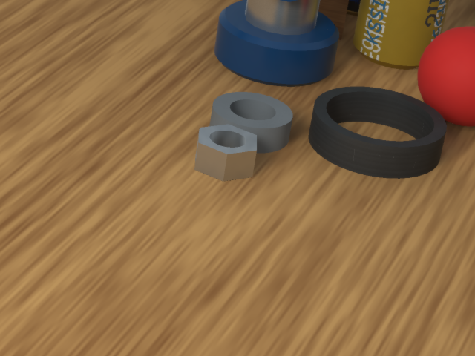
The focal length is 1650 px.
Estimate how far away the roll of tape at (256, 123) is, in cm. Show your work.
True span: about 5.5 cm
Opposite edges: (210, 115), (290, 129)
Span in the image = sqrt((290 - 210)^2 + (129 - 115)^2) = 81 px
Distance = focal length * true span / span in the image = 1650 * 5.5 / 81 = 112.0 cm
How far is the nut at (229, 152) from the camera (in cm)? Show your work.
True span: about 3.9 cm
Opposite edges: (197, 148), (256, 157)
Span in the image = sqrt((256 - 197)^2 + (157 - 148)^2) = 60 px
Distance = focal length * true span / span in the image = 1650 * 3.9 / 60 = 107.2 cm
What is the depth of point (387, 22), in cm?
126.1
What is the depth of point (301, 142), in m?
1.15
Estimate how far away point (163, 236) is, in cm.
100.4
